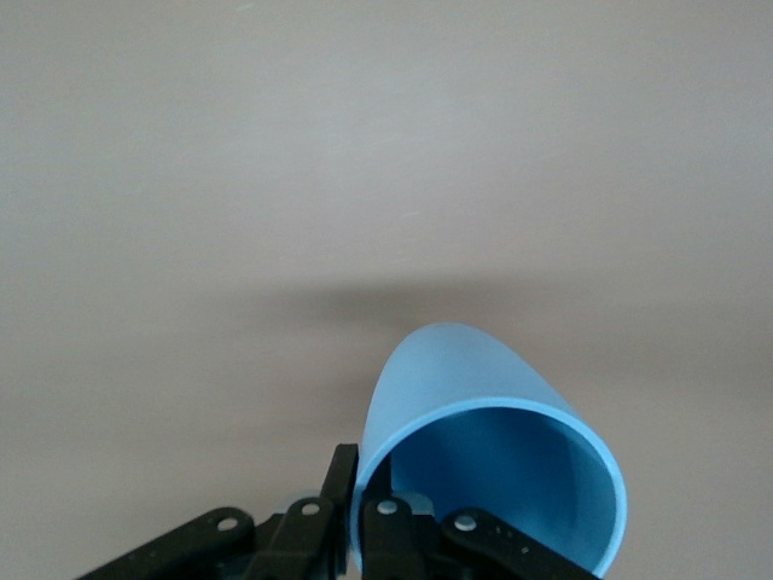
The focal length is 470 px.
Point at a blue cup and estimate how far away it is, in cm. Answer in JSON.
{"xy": [478, 434], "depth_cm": 21.8}
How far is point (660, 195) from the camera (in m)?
0.317
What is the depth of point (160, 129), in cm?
30.3
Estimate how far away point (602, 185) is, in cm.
31.5
